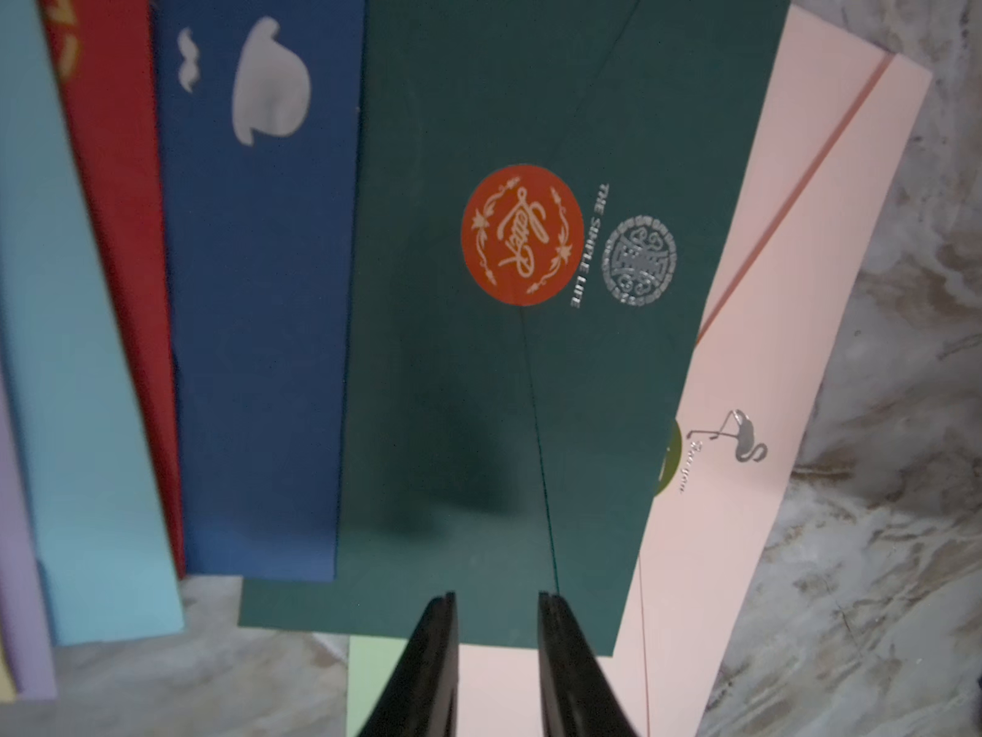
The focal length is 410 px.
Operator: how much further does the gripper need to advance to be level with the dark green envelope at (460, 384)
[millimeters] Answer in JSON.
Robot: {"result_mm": 34}
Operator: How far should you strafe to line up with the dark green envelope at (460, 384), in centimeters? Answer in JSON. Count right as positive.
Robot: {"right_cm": -1.1}
